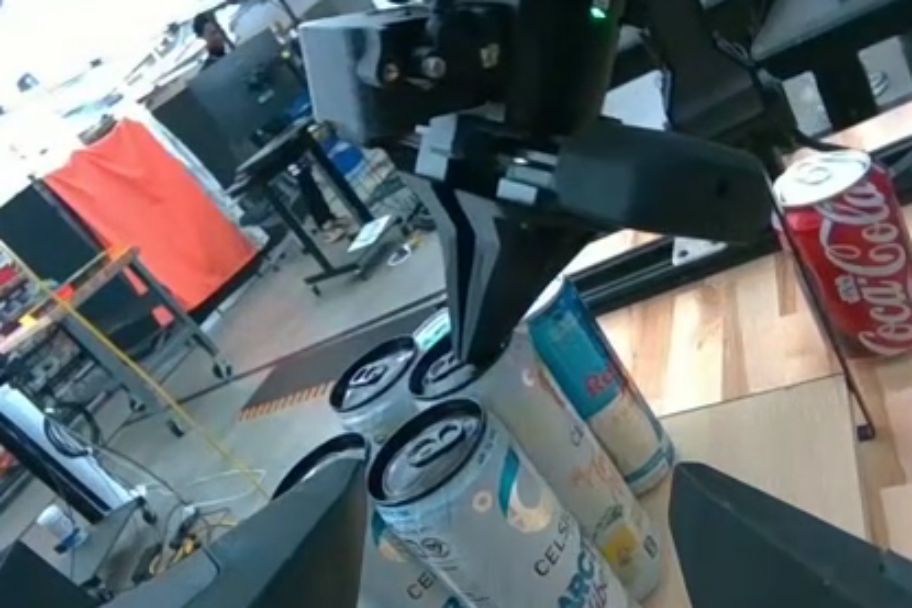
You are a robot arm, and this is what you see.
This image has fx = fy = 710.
Question: Along its longest axis, how long is the red can seen at <836, 196> (centimeters)? No need to be exact. Write numbers in words.
Answer: Thirteen centimetres

Question: Need to know the nearer one: the silver can seen at <508, 385> or the red can seen at <836, 196>.
Answer: The silver can

